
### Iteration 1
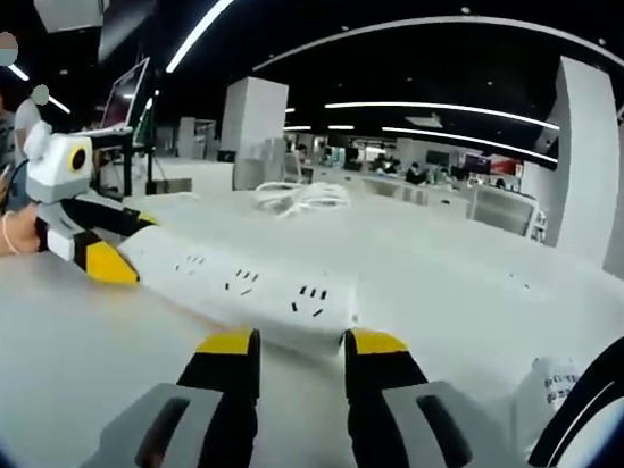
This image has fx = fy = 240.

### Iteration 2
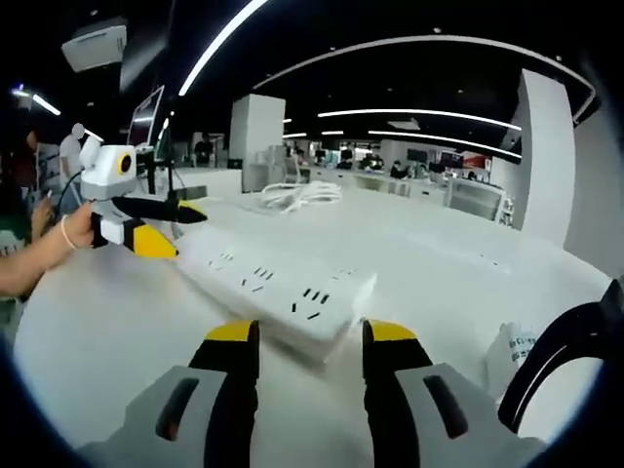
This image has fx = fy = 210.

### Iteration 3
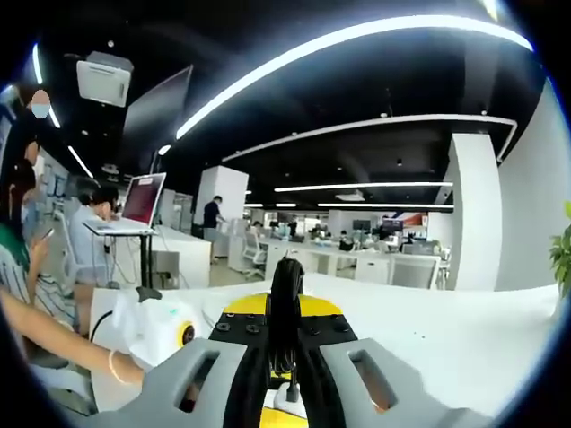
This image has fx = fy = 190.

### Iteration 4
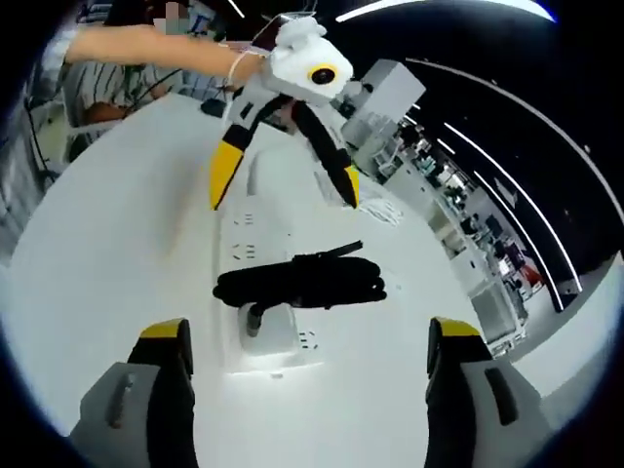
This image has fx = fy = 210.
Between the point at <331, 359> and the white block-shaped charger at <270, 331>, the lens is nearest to the white block-shaped charger at <270, 331>.
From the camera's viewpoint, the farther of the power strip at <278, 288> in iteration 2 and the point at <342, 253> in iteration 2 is the point at <342, 253> in iteration 2.
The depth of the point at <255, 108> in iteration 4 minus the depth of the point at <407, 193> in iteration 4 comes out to -89.8 inches.
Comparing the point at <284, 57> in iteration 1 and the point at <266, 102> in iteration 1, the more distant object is the point at <266, 102> in iteration 1.
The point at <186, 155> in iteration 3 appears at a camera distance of 174.9 inches.
